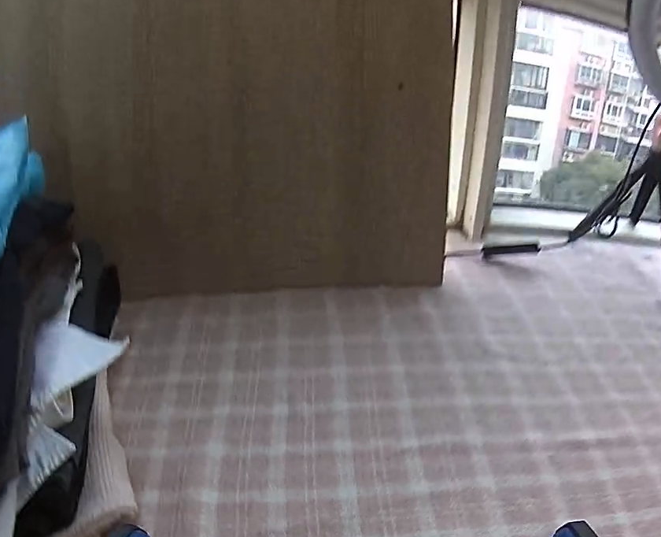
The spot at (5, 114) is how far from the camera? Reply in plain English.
That's 41.1 centimetres.
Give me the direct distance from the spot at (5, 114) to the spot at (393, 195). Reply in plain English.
I get 41.9 centimetres.
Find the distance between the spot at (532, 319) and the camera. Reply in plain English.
I'd estimate 44.9 centimetres.
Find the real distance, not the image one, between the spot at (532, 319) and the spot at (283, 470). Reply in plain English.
Best guess: 28.8 centimetres.
